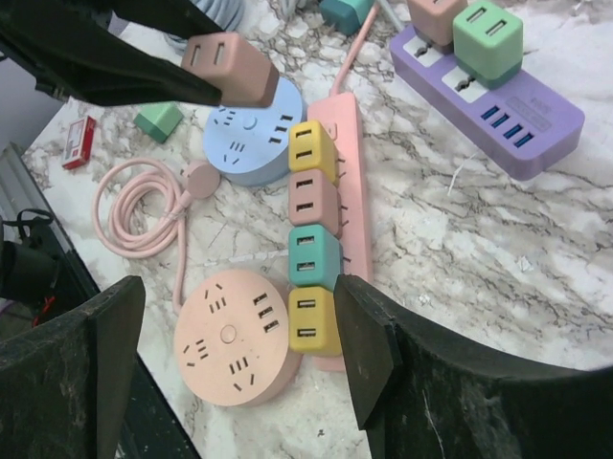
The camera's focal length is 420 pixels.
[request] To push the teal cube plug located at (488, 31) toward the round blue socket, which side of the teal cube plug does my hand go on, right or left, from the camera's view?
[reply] right
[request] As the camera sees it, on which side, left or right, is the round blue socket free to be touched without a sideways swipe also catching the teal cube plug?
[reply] left
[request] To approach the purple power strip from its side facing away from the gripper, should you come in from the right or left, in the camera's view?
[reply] right
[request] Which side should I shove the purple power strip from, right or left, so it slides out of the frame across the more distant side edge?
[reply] right
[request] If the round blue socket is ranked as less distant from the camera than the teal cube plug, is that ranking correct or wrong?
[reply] wrong
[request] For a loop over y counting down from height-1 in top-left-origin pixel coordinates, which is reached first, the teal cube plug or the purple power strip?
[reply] the purple power strip
